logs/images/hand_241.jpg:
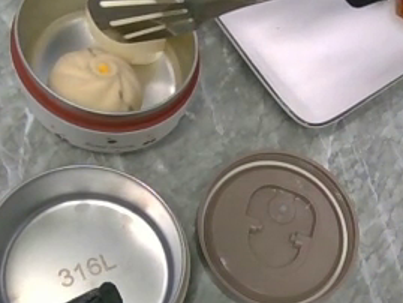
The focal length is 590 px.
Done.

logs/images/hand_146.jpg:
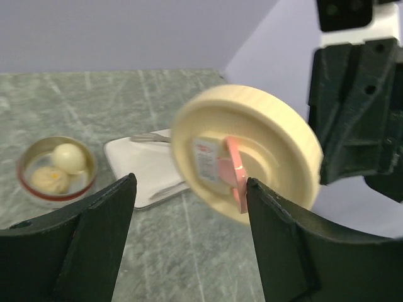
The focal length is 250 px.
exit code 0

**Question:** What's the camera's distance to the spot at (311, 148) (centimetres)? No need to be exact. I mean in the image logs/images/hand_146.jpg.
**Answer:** 14 centimeters

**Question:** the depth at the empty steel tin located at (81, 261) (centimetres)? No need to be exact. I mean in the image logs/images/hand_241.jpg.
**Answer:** 38 centimeters

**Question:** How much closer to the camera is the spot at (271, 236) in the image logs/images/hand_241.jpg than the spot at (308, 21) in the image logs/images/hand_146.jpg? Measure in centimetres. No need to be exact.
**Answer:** 30 centimeters

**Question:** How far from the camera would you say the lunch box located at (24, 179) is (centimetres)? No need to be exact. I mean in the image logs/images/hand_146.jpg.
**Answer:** 36 centimeters

